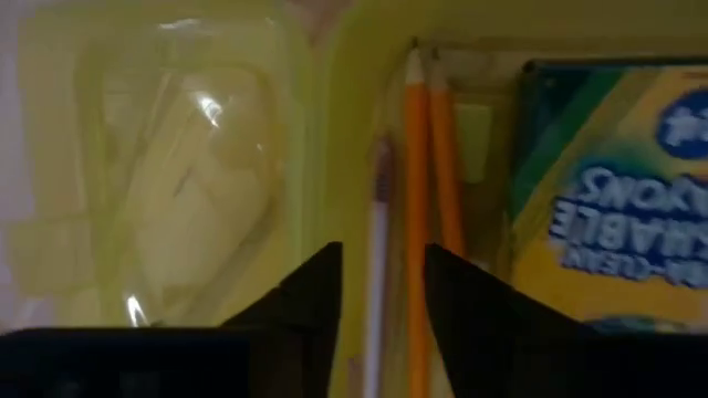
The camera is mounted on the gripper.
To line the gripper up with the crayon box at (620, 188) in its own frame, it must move 2.9 cm up.
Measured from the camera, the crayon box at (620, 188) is 8.7 cm away.
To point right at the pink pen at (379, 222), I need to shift 0.2 cm to the left and 0.5 cm up.
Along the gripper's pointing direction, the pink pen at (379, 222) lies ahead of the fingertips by 2.2 cm.
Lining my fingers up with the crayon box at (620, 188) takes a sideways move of 5.5 cm to the right.
